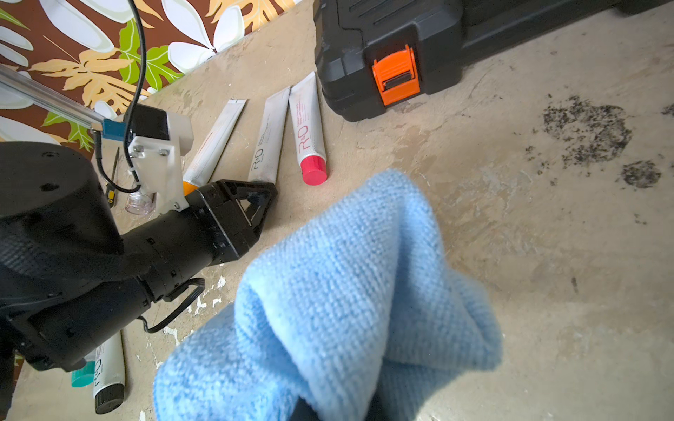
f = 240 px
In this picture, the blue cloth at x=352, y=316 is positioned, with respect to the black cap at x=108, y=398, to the right.
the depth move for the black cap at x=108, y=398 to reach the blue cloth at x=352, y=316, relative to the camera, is closer
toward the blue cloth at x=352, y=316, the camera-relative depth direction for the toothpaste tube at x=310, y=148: closer
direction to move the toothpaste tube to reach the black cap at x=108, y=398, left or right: left
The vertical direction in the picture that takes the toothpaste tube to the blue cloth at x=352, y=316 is down.
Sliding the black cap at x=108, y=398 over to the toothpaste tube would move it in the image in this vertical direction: up.
